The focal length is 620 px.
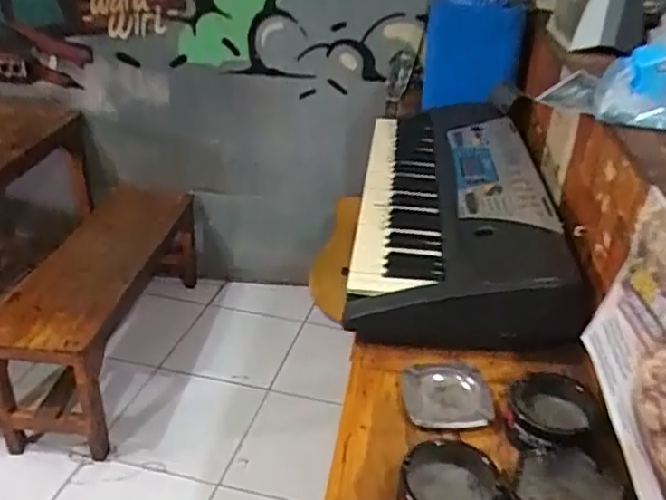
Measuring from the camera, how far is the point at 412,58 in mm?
2349

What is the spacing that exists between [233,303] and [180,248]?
297 mm

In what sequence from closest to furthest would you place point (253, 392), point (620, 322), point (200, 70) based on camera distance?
point (620, 322) < point (253, 392) < point (200, 70)

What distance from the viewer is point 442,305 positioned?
833 millimetres

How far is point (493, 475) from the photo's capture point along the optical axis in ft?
2.12

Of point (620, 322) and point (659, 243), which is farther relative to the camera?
point (620, 322)

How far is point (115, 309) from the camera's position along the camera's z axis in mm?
1740

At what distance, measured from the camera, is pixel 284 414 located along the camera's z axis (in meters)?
2.00

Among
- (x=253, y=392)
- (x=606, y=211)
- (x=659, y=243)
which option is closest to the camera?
(x=659, y=243)

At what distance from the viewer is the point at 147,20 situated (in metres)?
2.14

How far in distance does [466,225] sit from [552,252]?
0.14 m

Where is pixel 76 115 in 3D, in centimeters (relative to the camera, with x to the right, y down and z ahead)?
(-93.4, -49.1, 231.7)

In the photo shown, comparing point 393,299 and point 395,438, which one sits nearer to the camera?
point 395,438

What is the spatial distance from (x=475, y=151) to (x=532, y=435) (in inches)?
31.24

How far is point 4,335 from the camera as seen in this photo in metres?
1.60

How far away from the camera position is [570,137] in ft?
3.42

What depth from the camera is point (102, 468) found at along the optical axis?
1778mm

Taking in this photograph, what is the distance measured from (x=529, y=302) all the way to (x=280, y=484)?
1197 mm

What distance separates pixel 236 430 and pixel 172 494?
286 millimetres

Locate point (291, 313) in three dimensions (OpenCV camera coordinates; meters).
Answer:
(-0.159, 0.249, 2.425)

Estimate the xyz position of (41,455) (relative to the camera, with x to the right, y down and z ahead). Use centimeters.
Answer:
(-84.3, 59.4, 184.4)

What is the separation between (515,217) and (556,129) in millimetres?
309

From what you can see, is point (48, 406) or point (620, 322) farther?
point (48, 406)
